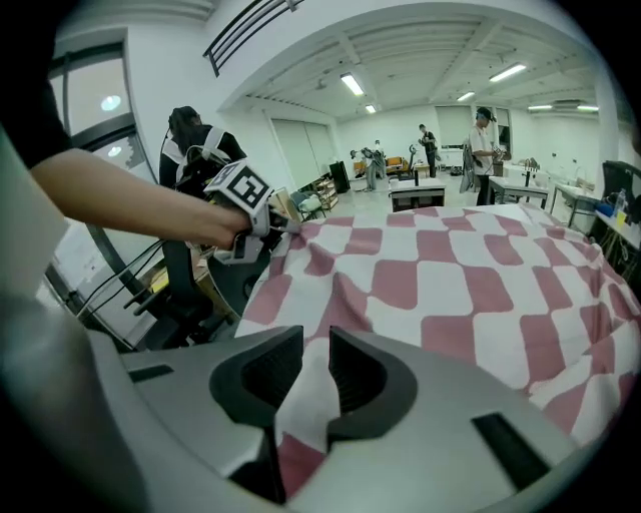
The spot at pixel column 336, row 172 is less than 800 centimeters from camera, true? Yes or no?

yes

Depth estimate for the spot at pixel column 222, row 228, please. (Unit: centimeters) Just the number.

20.0

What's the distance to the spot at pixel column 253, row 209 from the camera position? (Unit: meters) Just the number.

0.209

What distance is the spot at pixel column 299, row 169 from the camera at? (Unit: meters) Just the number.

3.665

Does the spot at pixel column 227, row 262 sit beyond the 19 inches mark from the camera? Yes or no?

no

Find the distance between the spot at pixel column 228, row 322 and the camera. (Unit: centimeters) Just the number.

126.9

